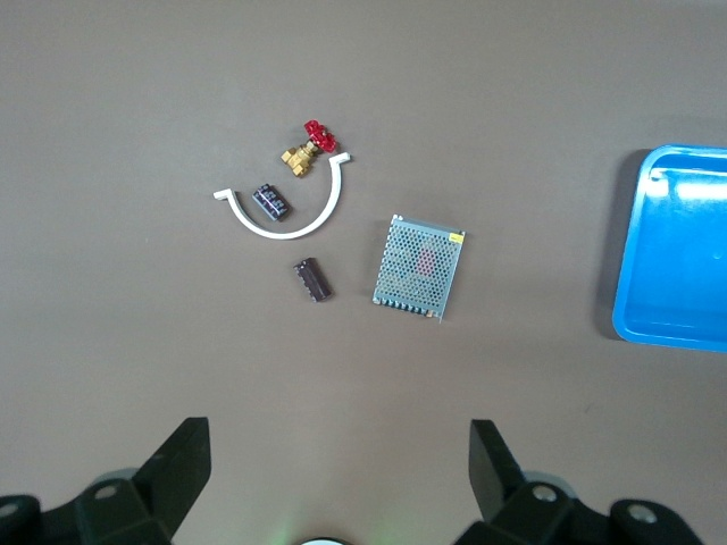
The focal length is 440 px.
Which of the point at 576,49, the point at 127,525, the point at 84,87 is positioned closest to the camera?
the point at 127,525

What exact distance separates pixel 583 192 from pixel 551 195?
0.043 m

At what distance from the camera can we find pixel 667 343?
0.595 meters

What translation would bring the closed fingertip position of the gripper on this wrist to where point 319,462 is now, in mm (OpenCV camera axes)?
(-64, 229, 526)

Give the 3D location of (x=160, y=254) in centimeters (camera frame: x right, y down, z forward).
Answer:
(-31.2, -3.4, 66.3)

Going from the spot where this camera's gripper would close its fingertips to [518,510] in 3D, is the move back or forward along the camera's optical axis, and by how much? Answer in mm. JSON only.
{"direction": "back", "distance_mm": 66}

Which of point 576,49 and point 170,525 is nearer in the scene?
point 170,525

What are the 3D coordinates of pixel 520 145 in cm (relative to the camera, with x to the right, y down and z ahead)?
(21.1, -18.1, 60.3)

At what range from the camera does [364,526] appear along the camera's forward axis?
0.700 m

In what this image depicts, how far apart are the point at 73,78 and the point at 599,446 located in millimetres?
946

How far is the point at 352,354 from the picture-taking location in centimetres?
66.2

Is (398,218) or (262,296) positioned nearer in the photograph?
(398,218)

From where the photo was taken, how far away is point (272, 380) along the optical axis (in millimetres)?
677

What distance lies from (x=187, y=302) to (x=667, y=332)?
695 millimetres

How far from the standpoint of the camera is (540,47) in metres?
0.583

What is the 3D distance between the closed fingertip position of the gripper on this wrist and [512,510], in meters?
0.079

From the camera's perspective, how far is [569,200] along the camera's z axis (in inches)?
23.92

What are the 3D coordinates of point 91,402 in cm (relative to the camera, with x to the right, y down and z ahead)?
(-44.6, 20.3, 70.5)

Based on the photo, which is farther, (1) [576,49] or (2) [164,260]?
(2) [164,260]

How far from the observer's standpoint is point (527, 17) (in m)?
0.579

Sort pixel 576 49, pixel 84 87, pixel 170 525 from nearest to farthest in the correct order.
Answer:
pixel 170 525, pixel 576 49, pixel 84 87

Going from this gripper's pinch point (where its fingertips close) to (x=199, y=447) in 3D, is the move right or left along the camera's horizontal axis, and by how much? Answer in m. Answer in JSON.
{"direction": "left", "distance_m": 0.044}

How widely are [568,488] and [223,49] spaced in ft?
2.696

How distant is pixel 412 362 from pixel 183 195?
420 millimetres

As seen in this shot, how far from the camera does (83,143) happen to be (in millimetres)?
647

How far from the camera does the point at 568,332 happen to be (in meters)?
0.633

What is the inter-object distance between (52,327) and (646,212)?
90.3cm
